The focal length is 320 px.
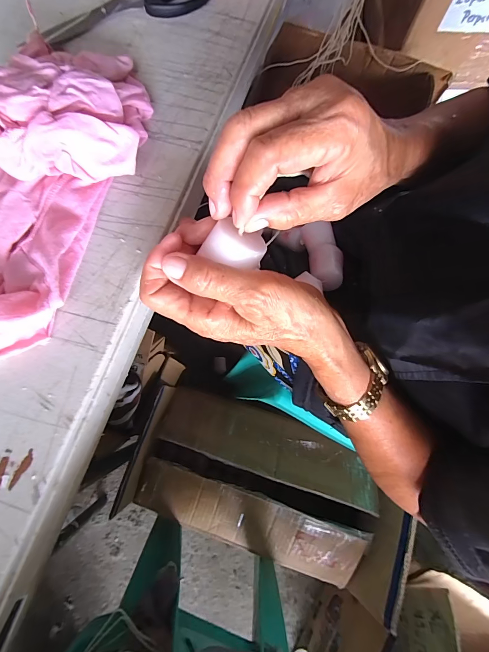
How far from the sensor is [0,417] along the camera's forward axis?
0.590 ft

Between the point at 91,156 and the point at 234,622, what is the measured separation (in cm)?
102.3

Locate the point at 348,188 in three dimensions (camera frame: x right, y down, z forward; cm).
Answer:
(5.5, -7.7, 17.7)

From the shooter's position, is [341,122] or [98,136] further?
[98,136]

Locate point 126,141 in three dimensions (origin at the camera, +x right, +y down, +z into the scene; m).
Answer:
(-0.082, -0.126, 0.200)

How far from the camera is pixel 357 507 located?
0.610m

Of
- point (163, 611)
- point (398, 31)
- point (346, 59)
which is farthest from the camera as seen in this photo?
point (398, 31)

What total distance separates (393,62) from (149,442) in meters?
0.836

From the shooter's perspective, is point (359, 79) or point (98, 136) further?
point (359, 79)

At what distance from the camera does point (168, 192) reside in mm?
228

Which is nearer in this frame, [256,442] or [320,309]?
[320,309]

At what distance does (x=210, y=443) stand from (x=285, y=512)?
17.9 centimetres

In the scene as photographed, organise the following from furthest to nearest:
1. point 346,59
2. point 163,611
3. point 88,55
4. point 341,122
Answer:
point 346,59 → point 163,611 → point 88,55 → point 341,122

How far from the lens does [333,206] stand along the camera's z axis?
18.1 cm

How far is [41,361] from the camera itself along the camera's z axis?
189mm

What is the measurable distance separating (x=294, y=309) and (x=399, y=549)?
601 millimetres

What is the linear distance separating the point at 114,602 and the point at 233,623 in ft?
0.958

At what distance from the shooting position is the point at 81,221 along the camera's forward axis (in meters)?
0.203

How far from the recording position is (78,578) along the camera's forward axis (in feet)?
2.596

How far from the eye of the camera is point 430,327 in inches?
8.32

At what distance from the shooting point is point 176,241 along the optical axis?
0.598 feet

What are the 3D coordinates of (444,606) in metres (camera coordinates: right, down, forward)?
(0.334, 0.478, 0.615)

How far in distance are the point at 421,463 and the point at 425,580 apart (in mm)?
568
